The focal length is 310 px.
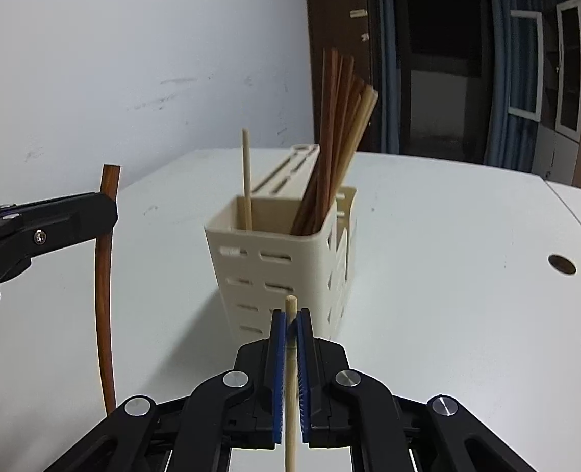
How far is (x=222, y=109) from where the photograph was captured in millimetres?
1297

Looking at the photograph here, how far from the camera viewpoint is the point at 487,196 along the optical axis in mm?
605

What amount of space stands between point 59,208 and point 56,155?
31.31 inches

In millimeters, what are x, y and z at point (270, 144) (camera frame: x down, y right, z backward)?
(-529, -114, -1766)

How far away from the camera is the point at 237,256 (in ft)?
0.626

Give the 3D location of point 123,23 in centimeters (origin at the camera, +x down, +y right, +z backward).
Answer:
(-67.0, -52.0, -70.9)

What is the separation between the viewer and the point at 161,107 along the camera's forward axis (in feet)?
3.178

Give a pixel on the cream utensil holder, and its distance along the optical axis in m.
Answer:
(274, 277), 0.189 m

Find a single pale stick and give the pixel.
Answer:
[246, 175]

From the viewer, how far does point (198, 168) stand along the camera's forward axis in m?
0.885

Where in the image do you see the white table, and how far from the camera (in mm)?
(468, 302), 337 mm

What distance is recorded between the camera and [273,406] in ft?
0.218

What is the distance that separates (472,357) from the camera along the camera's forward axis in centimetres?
26.7

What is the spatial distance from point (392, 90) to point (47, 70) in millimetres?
2958

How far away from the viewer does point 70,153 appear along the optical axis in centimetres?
68.2

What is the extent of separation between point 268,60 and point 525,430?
6.064 ft

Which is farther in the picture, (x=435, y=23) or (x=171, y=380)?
(x=435, y=23)

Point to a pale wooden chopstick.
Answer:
(289, 430)

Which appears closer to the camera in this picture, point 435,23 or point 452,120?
point 435,23

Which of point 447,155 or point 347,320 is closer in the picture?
point 347,320

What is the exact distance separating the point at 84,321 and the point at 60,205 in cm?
34.4
